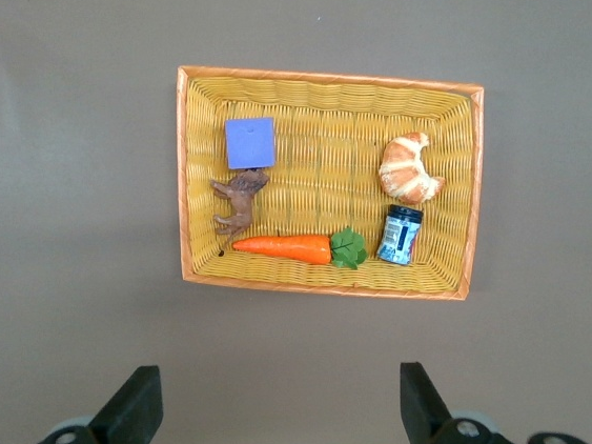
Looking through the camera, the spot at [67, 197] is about 60 centimetres away.
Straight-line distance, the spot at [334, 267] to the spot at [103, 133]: 38 centimetres.
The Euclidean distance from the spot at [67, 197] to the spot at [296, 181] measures 33 centimetres.
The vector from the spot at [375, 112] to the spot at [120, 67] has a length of 36 centimetres.
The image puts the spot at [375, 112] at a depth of 56 centimetres.
